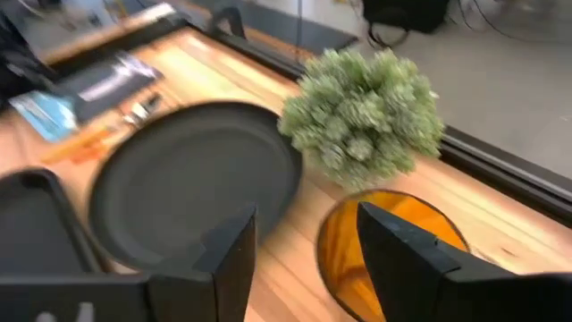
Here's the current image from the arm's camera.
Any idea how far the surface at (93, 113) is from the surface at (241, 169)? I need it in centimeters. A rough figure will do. About 31cm.
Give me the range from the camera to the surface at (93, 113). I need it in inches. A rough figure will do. About 19in.
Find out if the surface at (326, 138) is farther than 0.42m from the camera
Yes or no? No.
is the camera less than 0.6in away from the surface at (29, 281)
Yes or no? No.
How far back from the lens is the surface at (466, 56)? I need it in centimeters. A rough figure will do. About 202cm.
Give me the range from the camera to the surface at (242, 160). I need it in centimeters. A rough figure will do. About 38cm.
